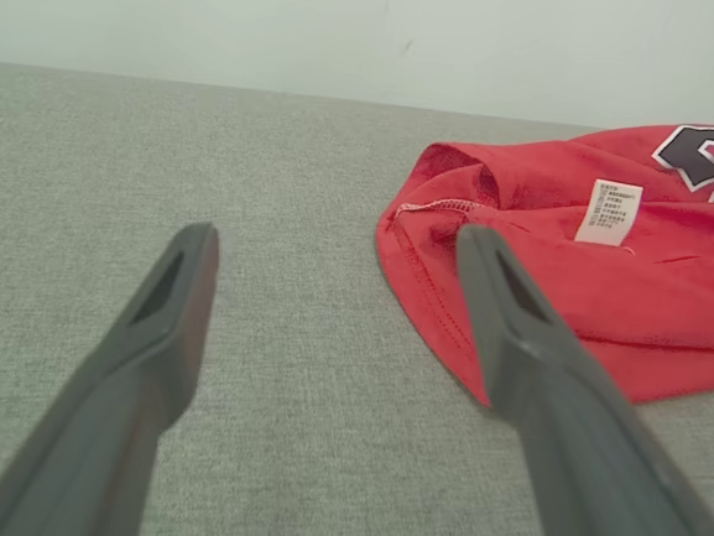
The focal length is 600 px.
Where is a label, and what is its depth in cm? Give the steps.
Pixel: (615, 197)
Endpoints: (599, 242), (621, 183)
Span in the image = √((621 - 599)² + (242 - 183)²) = 63 px
True span ≈ 3.0 cm
Depth = focal length × true span / span in the image = 600 × 3.0 / 63 = 28.6 cm
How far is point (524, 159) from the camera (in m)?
0.313
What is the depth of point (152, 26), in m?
0.587
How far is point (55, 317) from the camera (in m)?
0.224
